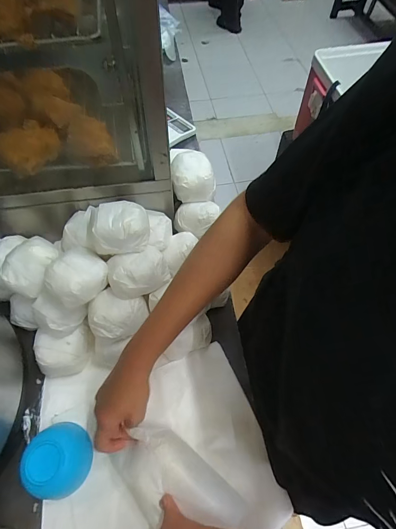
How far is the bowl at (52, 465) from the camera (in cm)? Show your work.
Edges: (57, 423), (57, 499)
Real size ~ 10.1 cm
Size in the image = 499 - 423 = 76 px
Focal length ~ 310 px
Distance from the camera = focal length * real size / size in the image = 310 * 10.1 / 76 = 41.2 cm
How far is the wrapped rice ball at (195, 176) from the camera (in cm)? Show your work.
Edges: (192, 150), (192, 203)
Real size ~ 9.1 cm
Size in the image = 203 - 150 = 53 px
Distance from the camera = focal length * real size / size in the image = 310 * 9.1 / 53 = 53.2 cm
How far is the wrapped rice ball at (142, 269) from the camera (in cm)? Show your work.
Edges: (108, 283), (167, 265)
Real size ~ 8.9 cm
Size in the image = sqrt((167 - 108)**2 + (283 - 265)**2) = 62 px
Distance from the camera = focal length * real size / size in the image = 310 * 8.9 / 62 = 44.5 cm
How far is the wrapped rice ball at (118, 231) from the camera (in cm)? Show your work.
Edges: (88, 228), (149, 228)
Real size ~ 8.8 cm
Size in the image = 149 - 88 = 61 px
Distance from the camera = focal length * real size / size in the image = 310 * 8.8 / 61 = 44.7 cm
